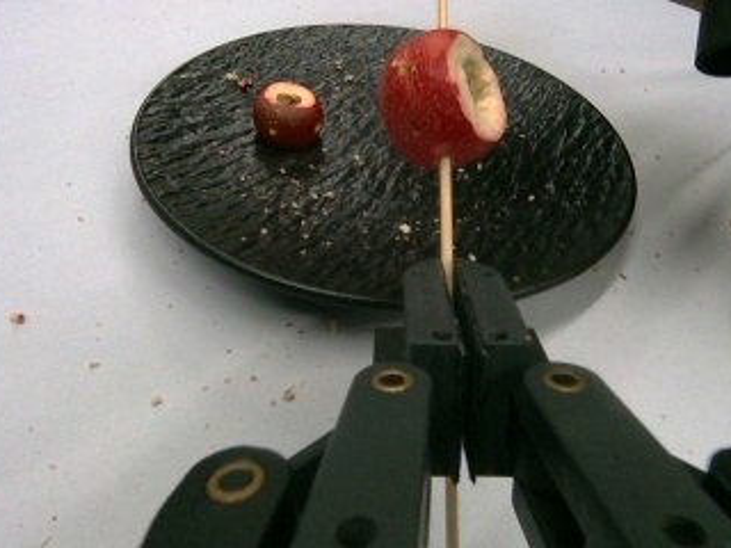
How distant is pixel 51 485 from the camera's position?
5.05 inches

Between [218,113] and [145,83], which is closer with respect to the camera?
[218,113]

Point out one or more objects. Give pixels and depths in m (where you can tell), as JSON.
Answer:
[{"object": "thin wooden skewer", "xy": [444, 218]}, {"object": "black round plate", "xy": [553, 218], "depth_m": 0.189}]

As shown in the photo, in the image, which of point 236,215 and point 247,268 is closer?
point 247,268

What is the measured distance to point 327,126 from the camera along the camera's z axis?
0.23 m

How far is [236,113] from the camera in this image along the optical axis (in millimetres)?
228

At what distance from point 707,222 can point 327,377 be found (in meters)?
0.19

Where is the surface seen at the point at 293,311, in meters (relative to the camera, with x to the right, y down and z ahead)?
(-0.024, 0.013, 0.169)

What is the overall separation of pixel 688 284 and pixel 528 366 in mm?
155

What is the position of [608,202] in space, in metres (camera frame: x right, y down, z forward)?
(0.096, -0.028, 0.189)

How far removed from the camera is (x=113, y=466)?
13.2cm

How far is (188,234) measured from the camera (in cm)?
15.9

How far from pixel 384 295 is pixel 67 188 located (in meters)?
0.14

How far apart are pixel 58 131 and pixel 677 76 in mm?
370

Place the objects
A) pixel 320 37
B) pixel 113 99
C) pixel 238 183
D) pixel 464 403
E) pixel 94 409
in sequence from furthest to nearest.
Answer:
pixel 320 37
pixel 113 99
pixel 238 183
pixel 94 409
pixel 464 403

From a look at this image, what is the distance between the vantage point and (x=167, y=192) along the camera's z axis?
0.17 meters

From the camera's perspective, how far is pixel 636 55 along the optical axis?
1.122 feet

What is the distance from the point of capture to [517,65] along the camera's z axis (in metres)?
0.27
